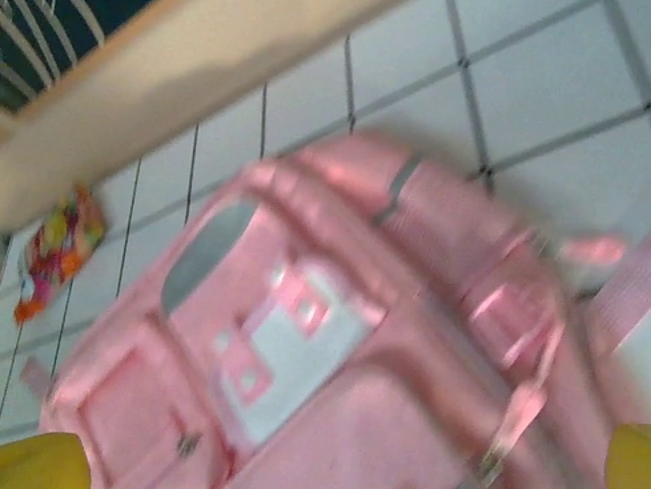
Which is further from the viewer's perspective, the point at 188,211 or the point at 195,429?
the point at 188,211

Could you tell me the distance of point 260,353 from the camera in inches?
12.84

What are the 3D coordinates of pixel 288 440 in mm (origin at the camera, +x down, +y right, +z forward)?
(107, -20, 284)

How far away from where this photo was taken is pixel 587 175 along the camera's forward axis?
0.31 metres

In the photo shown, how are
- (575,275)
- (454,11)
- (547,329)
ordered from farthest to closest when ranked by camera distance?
(454,11) > (575,275) > (547,329)

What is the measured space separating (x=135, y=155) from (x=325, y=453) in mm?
508

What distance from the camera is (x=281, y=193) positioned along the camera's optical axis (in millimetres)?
369

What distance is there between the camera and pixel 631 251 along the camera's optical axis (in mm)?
274

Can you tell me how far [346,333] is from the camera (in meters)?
0.30

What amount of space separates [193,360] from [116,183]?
37.7 centimetres

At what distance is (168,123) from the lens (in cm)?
63.1

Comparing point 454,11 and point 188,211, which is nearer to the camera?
point 454,11

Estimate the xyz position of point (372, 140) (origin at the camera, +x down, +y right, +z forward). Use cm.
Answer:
(-7.2, 3.2, 36.8)

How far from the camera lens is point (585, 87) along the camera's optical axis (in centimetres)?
32.9

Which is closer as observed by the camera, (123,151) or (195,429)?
(195,429)

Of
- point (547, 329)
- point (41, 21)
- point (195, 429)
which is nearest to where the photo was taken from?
point (547, 329)

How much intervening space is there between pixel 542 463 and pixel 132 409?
0.923 feet

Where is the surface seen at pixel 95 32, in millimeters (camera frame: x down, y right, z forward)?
(-211, -230, 532)

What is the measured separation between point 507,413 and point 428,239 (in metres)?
0.11

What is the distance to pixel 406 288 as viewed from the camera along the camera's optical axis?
284 millimetres

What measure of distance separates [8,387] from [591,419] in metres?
0.64

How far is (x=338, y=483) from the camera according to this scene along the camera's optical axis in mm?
256

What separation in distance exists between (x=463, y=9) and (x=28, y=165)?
1.914 feet
